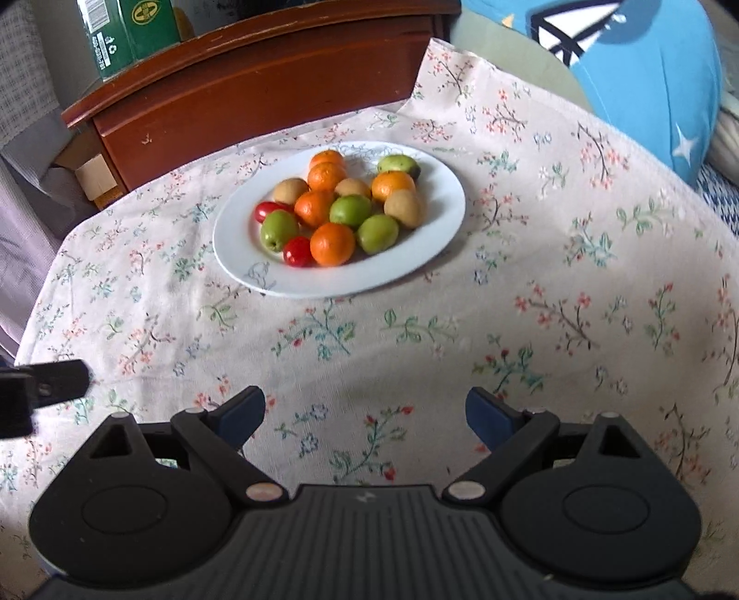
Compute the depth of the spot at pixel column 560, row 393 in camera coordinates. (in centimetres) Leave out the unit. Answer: 15.6
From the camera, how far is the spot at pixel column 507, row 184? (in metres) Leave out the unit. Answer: 0.270
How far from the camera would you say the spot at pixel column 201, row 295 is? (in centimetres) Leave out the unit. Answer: 23.7
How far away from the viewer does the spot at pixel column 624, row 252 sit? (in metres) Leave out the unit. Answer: 0.189
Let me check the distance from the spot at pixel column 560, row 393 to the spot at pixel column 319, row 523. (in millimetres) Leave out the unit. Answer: 154
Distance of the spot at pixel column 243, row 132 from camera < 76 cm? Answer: Yes
